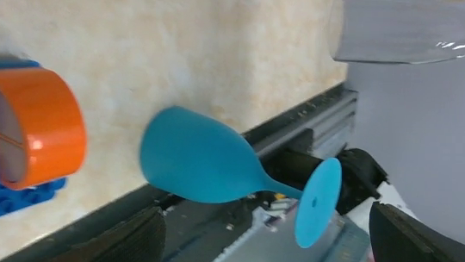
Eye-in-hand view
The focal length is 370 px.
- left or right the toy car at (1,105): left
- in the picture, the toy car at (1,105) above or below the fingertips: above
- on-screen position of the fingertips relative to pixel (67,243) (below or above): above
